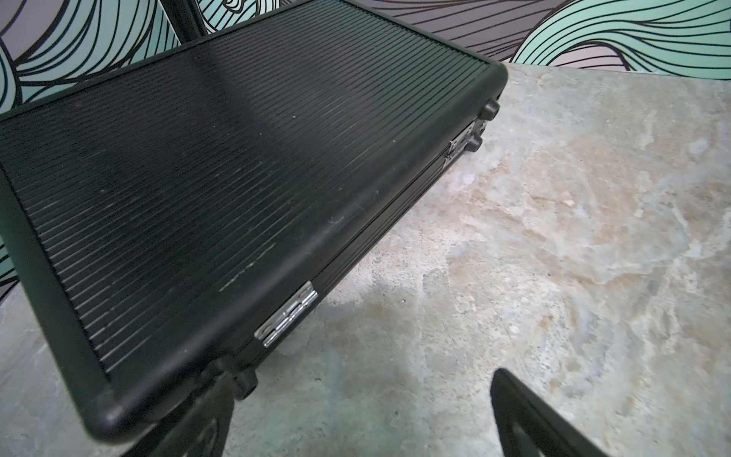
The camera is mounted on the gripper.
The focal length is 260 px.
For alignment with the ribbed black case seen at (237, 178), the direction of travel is left.
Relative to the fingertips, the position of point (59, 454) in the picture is lower.
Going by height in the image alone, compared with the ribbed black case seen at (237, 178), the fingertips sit lower.
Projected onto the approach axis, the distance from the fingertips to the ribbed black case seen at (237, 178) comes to 7.5 cm.
